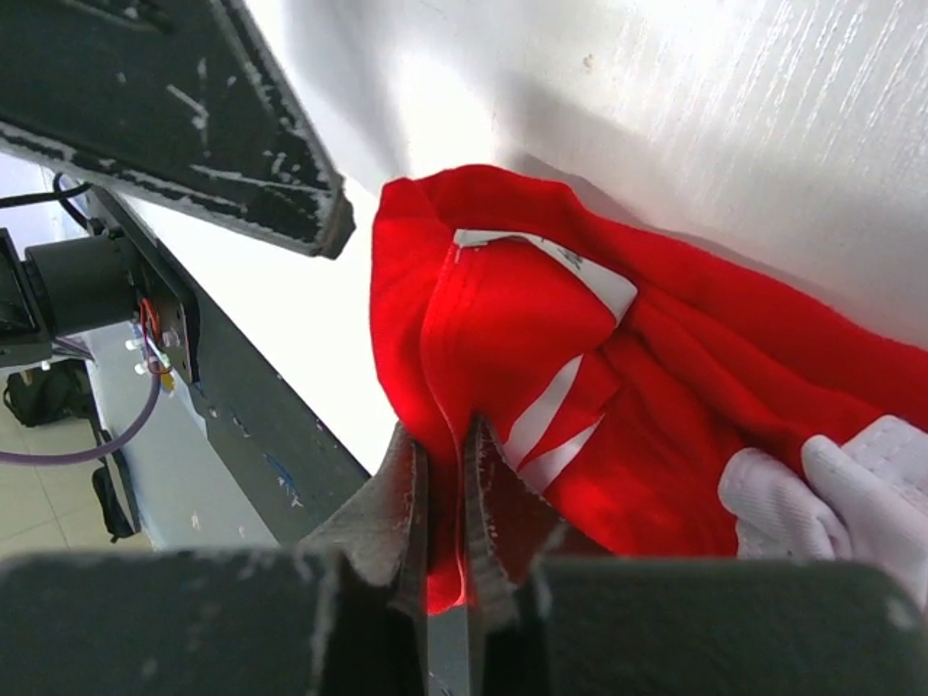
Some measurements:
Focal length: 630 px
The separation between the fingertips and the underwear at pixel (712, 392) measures 2.4 in.
